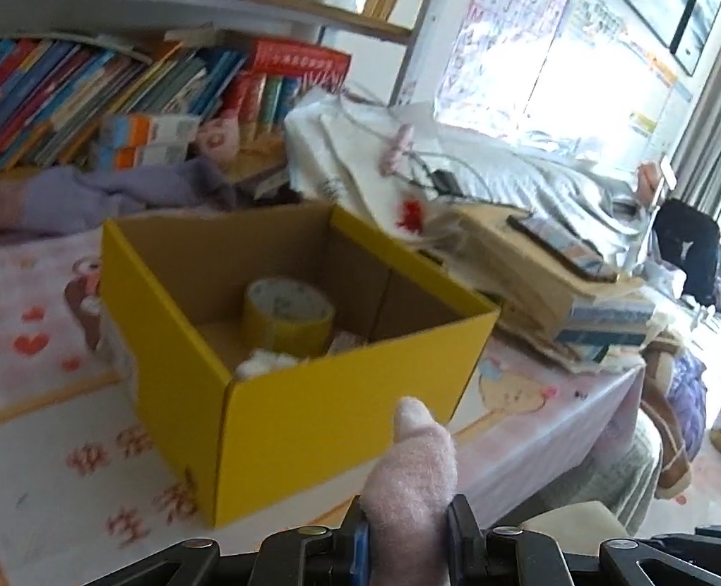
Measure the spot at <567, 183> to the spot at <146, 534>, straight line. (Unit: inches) Somewhere around 70.8 inches.
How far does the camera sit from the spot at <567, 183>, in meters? Somewhere near 1.760 meters.
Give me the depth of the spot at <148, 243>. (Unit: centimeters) That's 40.0 centimeters.
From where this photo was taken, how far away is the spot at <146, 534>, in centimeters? Estimated at 27.3 centimeters.
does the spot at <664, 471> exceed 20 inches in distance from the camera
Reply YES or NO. YES
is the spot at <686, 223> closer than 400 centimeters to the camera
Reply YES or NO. YES
